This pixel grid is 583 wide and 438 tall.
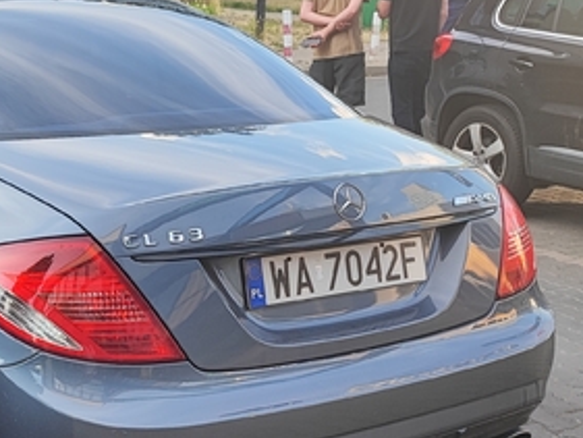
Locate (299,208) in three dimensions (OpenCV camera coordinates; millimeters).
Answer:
(19, -24, 2873)

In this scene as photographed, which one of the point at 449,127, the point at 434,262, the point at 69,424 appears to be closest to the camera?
the point at 69,424

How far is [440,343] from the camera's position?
3.12 m

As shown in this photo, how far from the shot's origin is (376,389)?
2938 mm

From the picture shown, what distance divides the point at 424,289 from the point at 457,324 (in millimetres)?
144

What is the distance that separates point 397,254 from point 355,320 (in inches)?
8.6

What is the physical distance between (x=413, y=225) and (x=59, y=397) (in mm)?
1032

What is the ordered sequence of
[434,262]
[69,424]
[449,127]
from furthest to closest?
[449,127], [434,262], [69,424]

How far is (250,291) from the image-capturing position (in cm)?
282

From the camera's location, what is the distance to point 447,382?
3082mm

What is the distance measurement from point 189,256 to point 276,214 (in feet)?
0.80

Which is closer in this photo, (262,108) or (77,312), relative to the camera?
(77,312)

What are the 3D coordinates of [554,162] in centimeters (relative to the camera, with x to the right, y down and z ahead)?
(168, -35, 792)

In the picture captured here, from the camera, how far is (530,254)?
3.54 m

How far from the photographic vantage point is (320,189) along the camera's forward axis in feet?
9.67

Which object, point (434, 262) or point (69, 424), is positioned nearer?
point (69, 424)

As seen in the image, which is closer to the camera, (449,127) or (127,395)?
(127,395)

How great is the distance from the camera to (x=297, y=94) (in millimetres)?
3959

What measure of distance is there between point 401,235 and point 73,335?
91 cm

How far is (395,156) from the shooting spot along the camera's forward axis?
332 cm

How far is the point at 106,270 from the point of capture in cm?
267

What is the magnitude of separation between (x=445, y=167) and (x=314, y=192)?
0.54 meters

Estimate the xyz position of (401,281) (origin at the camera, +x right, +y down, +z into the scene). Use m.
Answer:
(0.28, 0.16, 3.09)
